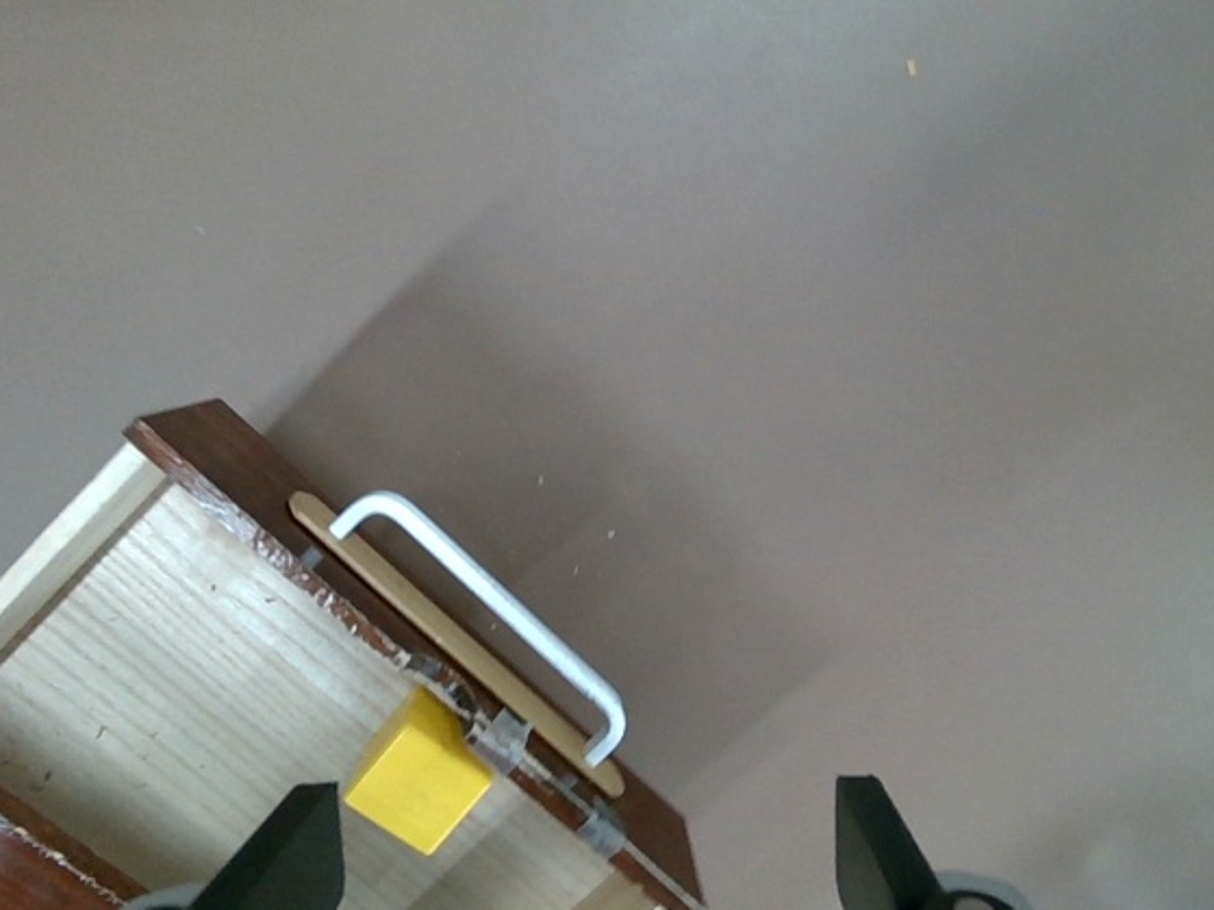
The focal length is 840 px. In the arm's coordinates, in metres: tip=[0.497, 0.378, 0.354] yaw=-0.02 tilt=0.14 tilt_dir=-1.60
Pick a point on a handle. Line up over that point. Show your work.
Handle: at (504, 602)
Spot straight below the gripper: (622, 436)
Offset right in the picture ≈ -0.051 m
Offset up in the picture ≈ -0.047 m
Picture right, in the arm's axes = (cos(yaw), sin(yaw)) = (cos(-0.02), sin(-0.02)) = (1.000, -0.020)
Picture up, in the arm's axes = (-sin(yaw), cos(yaw)) = (0.020, 1.000)
Move = offset right × picture right + offset up × picture up = -0.051 × (1.000, -0.020) + (-0.047) × (0.020, 1.000) = (-0.052, -0.046) m
Goal = tip + move = (0.497, 0.378) + (-0.052, -0.046) = (0.445, 0.332) m
Distance to move = √((-0.052)² + (-0.046)²) = 0.069 m
Lined up already (within 0.02 m)? 0.069 ≥ 0.02, so no
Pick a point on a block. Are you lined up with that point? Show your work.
Block: at (420, 774)
Spot straight below the gripper: (622, 436)
Offset right in the picture ≈ -0.090 m
Offset up in the picture ≈ -0.119 m
Picture right, in the arm's axes = (cos(yaw), sin(yaw)) = (cos(-0.02), sin(-0.02)) = (1.000, -0.020)
Picture up, in the arm's axes = (-sin(yaw), cos(yaw)) = (0.020, 1.000)
Move = offset right × picture right + offset up × picture up = -0.090 × (1.000, -0.020) + (-0.119) × (0.020, 1.000) = (-0.092, -0.117) m
Goal = tip + move = (0.497, 0.378) + (-0.092, -0.117) = (0.405, 0.261) m
Distance to move = √((-0.092)² + (-0.117)²) = 0.149 m
Lined up (within 0.02 m)? 0.149 ≥ 0.02, so no
